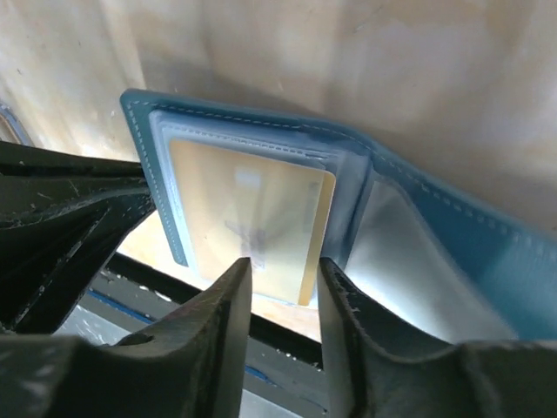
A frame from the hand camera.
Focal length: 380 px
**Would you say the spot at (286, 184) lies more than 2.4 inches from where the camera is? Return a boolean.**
True

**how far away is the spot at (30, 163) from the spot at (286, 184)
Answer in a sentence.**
It's about 3.1 inches.

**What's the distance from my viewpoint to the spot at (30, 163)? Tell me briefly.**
Estimated at 4.7 inches.

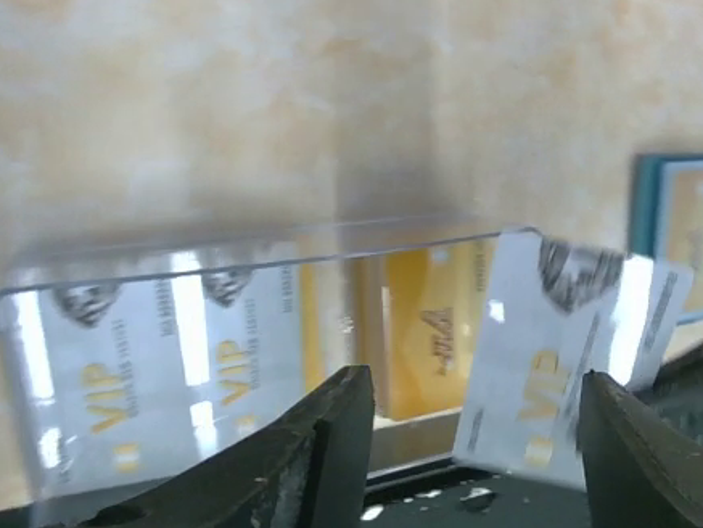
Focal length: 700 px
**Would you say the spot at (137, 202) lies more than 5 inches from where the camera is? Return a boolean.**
True

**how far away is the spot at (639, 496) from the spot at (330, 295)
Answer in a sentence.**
It's about 8.8 inches.

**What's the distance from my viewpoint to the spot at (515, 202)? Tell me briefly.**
Estimated at 13.7 inches.

